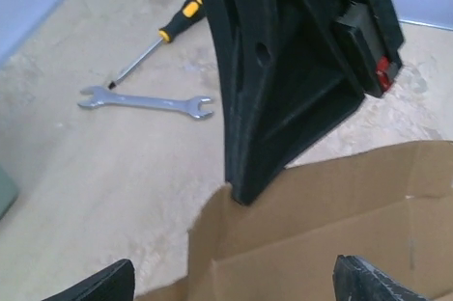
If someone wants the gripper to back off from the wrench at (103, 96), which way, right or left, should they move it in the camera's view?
Right.
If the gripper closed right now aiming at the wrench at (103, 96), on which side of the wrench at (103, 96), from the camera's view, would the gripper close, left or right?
Right.
